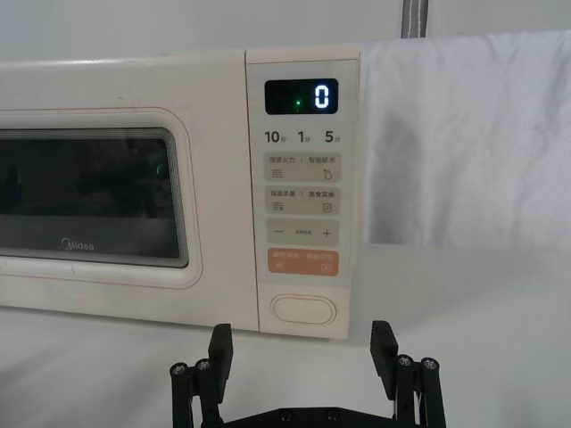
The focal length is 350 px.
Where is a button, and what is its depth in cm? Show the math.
Location: (304, 309)
Opposite edges: (271, 307), (335, 311)
Span in the image = √((335 − 271)² + (311 − 307)²) = 64 px
Actual span ≈ 5.6 cm
Depth = focal length × actual span / span in the image = 350 × 5.6 / 64 = 30.6 cm
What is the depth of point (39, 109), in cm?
28.7
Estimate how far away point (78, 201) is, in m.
0.321
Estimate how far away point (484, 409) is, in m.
0.255
